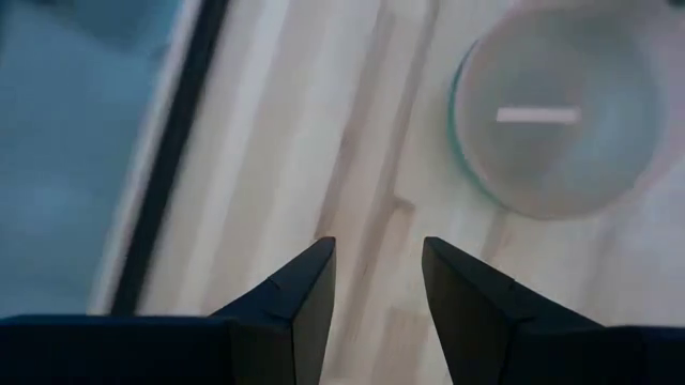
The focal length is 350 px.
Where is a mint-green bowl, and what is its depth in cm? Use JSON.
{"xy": [557, 112], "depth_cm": 33.0}
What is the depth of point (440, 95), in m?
0.334
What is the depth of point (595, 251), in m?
0.329
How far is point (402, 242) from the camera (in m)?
0.335
